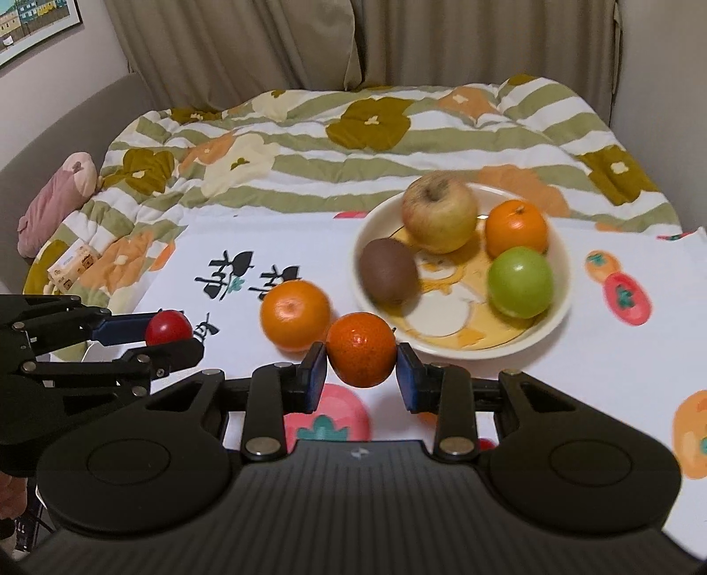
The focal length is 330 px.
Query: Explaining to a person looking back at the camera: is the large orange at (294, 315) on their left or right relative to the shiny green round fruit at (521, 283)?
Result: right
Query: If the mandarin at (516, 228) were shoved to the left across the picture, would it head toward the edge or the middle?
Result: the middle
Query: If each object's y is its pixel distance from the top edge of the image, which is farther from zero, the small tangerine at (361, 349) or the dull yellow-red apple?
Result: the small tangerine
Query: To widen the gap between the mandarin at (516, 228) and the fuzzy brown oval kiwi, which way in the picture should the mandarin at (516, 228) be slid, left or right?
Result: right
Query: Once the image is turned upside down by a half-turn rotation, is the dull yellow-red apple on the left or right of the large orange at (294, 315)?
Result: left
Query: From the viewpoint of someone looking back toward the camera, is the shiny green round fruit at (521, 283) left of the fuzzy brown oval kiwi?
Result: yes
